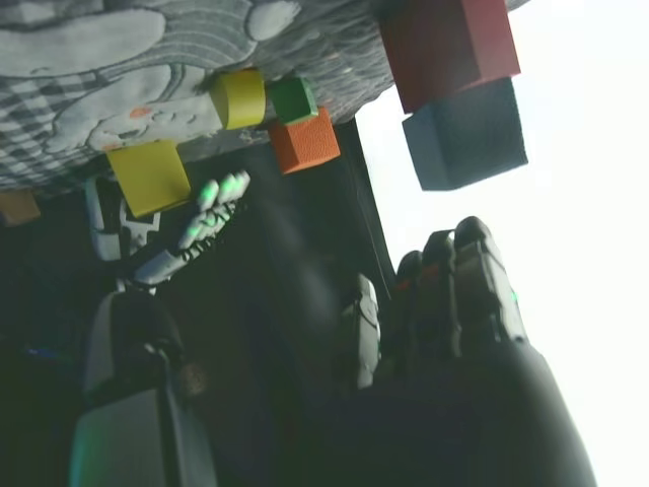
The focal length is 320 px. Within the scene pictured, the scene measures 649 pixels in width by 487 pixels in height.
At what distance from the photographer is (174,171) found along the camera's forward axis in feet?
1.000

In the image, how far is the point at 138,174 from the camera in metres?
0.289
